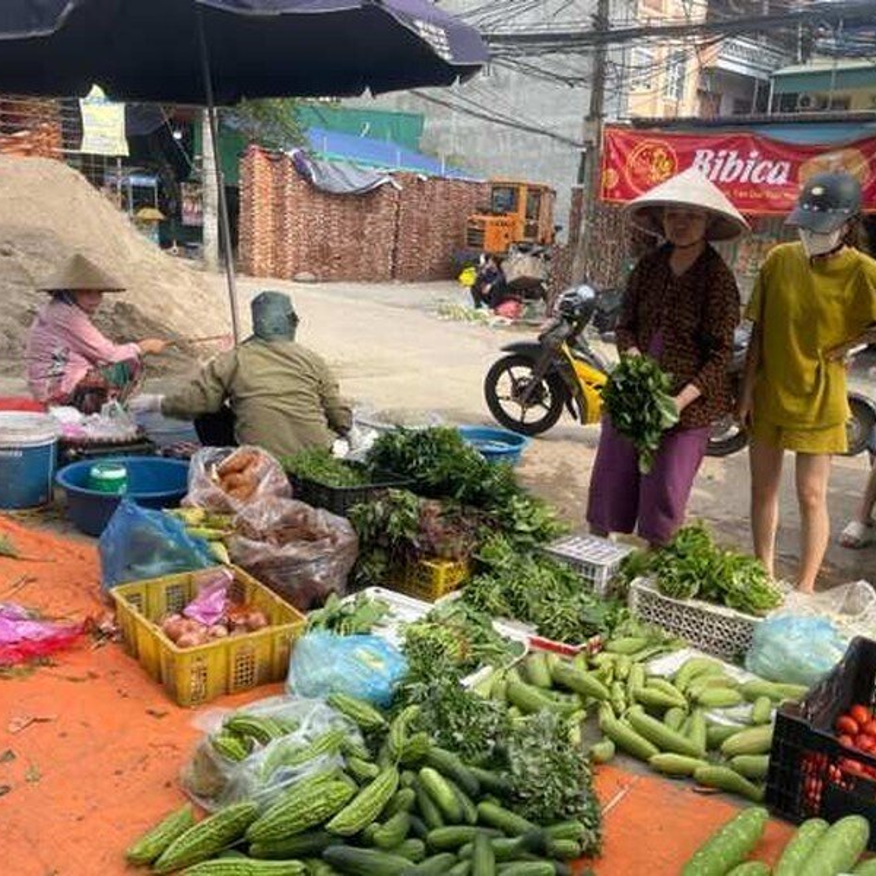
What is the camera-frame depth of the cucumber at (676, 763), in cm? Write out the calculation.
Edge pixels: (648, 759), (698, 769)
Real size across the line of sight ≈ 16.7 cm
Apparent size = √((698 - 648)² + (769 - 759)²) = 51 px
Focal length ≈ 960 px
Depth = focal length × real size / apparent size = 960 × 16.7 / 51 = 314.4 cm
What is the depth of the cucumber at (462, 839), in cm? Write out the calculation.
Edge pixels: (425, 839), (497, 836)
Real size across the line of sight ≈ 19.3 cm
Apparent size = √((497 - 425)² + (839 - 836)²) = 72 px
Depth = focal length × real size / apparent size = 960 × 19.3 / 72 = 257.3 cm
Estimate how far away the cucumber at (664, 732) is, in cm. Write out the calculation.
Edge pixels: (627, 709), (700, 757)
Real size across the line of sight ≈ 29.7 cm
Apparent size = √((700 - 627)² + (757 - 709)²) = 87 px
Depth = focal length × real size / apparent size = 960 × 29.7 / 87 = 327.7 cm
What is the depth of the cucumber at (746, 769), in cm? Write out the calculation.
Edge pixels: (729, 763), (768, 763)
Real size across the line of sight ≈ 12.9 cm
Apparent size = 768 - 729 = 39 px
Depth = focal length × real size / apparent size = 960 × 12.9 / 39 = 317.5 cm
